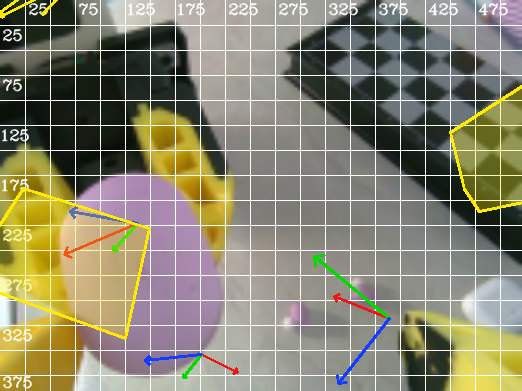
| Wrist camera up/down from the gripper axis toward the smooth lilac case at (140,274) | up |
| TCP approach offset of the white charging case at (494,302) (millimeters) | 172 |
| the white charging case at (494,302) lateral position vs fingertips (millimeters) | 233 right |
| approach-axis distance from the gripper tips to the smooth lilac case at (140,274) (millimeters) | 5 |
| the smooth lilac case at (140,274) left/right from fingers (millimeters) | 26 left |
